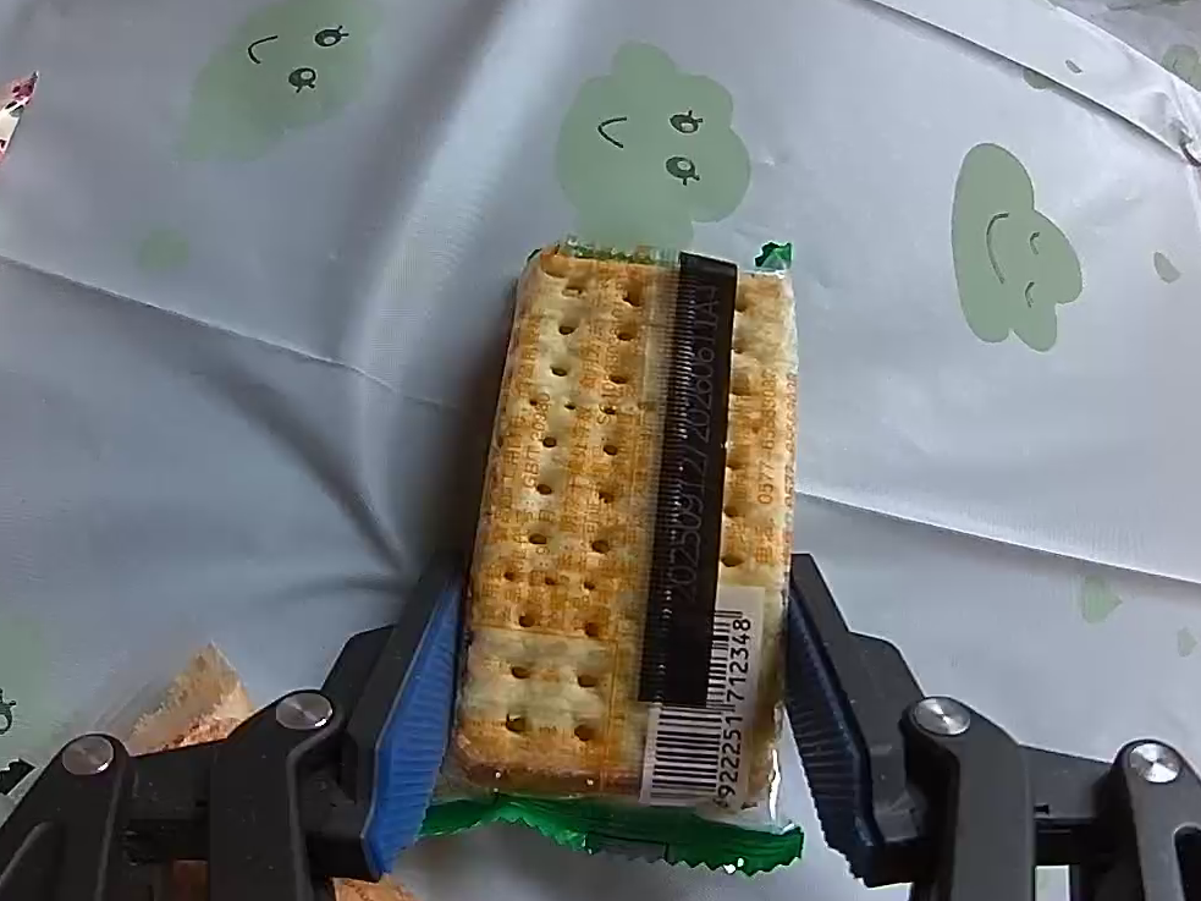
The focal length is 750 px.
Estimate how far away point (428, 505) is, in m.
0.123
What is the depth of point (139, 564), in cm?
10.7
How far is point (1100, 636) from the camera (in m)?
0.134
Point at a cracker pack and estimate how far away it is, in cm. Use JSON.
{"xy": [638, 495], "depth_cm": 10.9}
